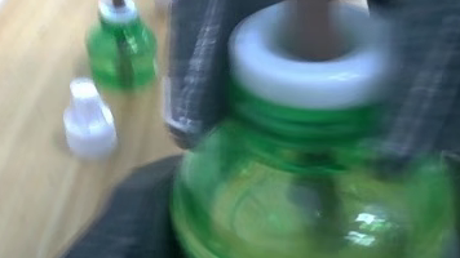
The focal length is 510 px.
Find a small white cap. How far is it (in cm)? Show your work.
Pixel: (88, 121)
Edge pixels: (64, 121), (111, 115)
Size in the image = sqrt((111 - 64)**2 + (121 - 115)**2) = 47 px
Actual size ~ 2.9 cm
Depth = focal length * actual size / size in the image = 510 * 2.9 / 47 = 31.5 cm
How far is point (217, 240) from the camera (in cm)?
7.1
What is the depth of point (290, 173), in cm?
7.2
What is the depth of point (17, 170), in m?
0.313
